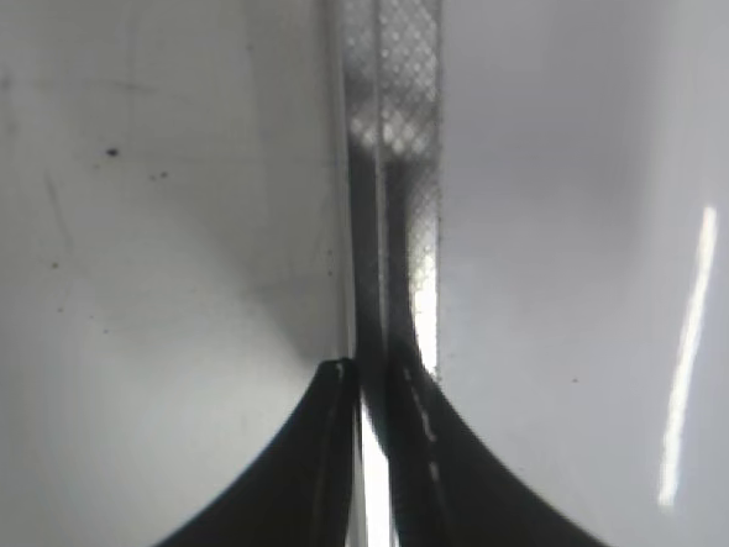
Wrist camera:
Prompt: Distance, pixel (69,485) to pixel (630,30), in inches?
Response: Approximately 6 in.

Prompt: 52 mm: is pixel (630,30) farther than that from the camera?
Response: Yes

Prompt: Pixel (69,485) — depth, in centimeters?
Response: It's about 13 cm away.

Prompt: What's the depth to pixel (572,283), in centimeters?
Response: It's 13 cm away.

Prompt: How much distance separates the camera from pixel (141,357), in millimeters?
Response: It's roughly 120 mm from the lens.

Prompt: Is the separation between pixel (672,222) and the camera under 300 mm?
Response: Yes

